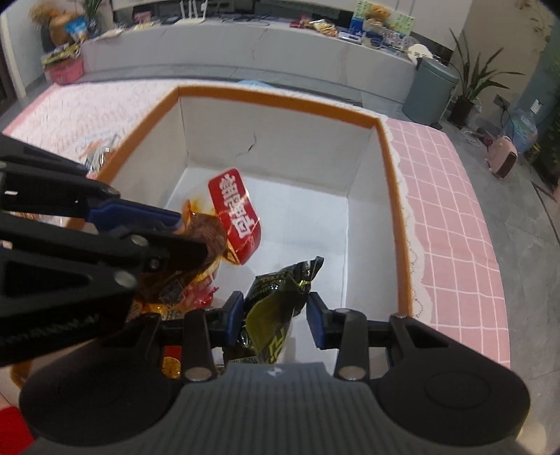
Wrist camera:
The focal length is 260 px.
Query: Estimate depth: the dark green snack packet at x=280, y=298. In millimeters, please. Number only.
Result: 134
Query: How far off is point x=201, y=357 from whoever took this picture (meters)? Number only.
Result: 0.066
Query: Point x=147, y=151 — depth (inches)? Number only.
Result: 8.3
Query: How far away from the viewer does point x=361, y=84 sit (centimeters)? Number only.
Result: 138.0
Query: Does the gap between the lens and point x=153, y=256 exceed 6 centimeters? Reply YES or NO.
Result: YES.
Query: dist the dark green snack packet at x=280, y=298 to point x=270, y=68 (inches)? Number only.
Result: 66.6
